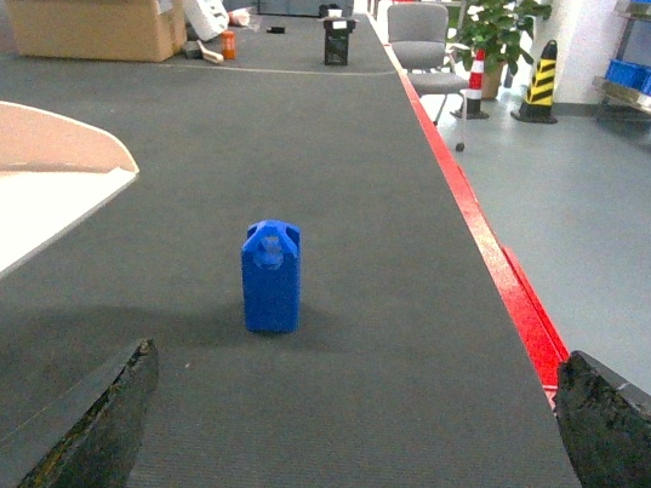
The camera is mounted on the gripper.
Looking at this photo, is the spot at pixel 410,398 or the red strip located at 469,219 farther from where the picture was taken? That's the red strip located at 469,219.
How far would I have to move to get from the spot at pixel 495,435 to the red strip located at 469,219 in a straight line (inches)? Approximately 14.0 inches.
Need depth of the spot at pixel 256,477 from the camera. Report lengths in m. 0.305 metres from the camera.
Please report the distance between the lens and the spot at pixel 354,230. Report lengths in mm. The spot at pixel 354,230 sits about 603 millimetres away.
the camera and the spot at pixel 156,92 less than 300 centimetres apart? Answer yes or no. yes
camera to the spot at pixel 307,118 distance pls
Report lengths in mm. 1030 millimetres or so.
